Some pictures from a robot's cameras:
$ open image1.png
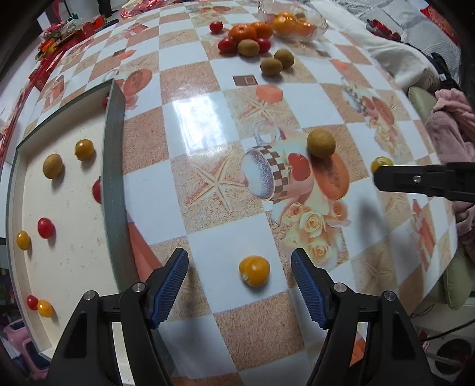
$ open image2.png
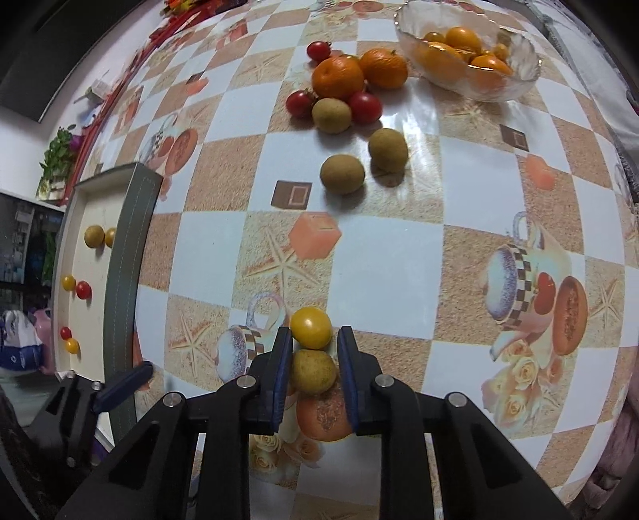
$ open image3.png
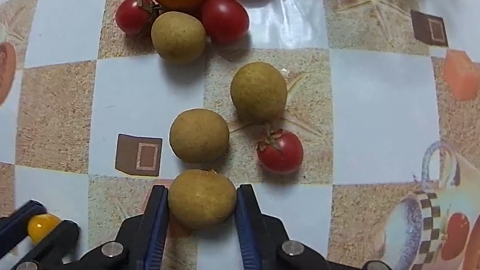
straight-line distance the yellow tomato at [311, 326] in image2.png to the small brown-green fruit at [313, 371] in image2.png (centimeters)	2.2
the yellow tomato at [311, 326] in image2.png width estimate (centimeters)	2.0
